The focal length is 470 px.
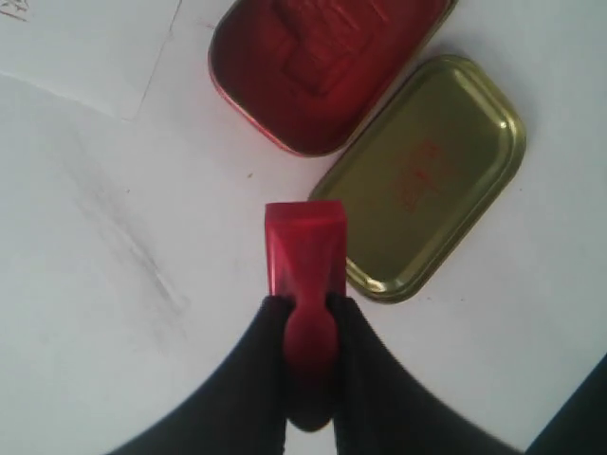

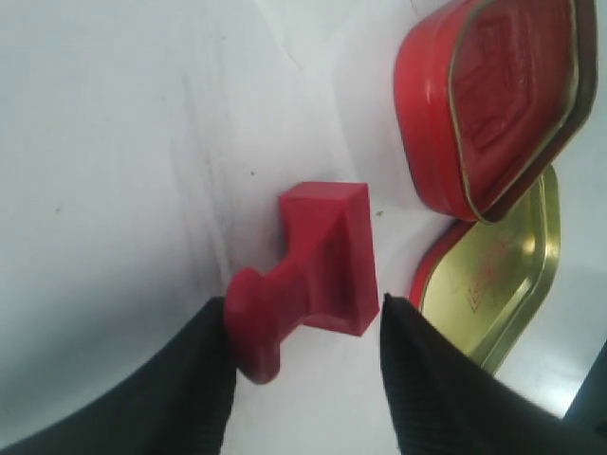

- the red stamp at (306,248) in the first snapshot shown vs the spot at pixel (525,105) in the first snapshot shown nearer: red stamp at (306,248) in the first snapshot shown
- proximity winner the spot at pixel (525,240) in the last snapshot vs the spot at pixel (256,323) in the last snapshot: spot at pixel (256,323) in the last snapshot
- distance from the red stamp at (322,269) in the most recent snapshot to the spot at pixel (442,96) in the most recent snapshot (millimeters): 71
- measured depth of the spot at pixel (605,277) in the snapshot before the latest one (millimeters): 308
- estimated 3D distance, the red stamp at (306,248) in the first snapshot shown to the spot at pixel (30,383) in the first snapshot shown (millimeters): 194
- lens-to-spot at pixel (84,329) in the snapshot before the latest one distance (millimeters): 232
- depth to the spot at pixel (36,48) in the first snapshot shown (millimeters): 216
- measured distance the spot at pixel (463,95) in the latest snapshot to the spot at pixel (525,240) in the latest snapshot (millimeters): 119
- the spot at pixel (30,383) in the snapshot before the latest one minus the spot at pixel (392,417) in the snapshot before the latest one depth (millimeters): 161
